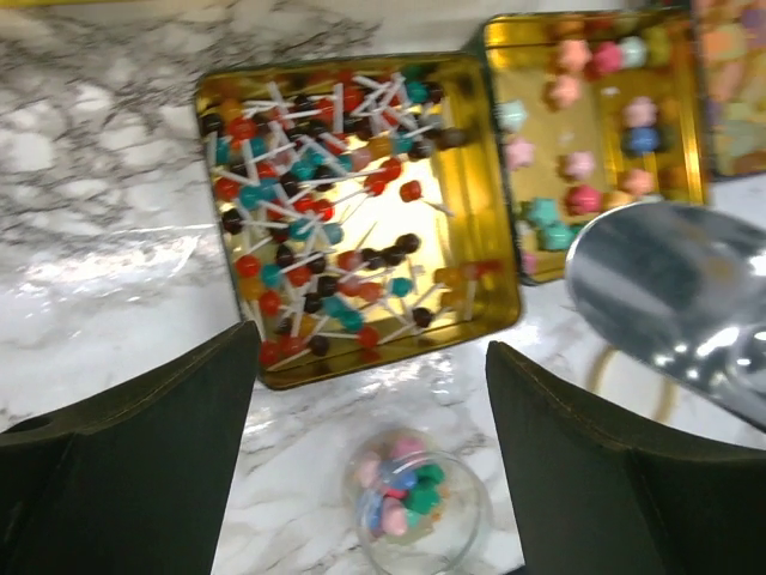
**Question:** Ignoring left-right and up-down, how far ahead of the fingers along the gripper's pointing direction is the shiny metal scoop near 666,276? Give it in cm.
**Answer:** 1.7 centimeters

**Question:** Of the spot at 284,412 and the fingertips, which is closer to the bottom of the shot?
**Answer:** the spot at 284,412

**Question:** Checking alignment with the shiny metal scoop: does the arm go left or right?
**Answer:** right

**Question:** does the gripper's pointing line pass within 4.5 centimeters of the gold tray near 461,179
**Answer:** no

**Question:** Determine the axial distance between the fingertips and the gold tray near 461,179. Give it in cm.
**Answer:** 19.2 centimeters

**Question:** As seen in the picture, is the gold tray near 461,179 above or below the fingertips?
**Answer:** above

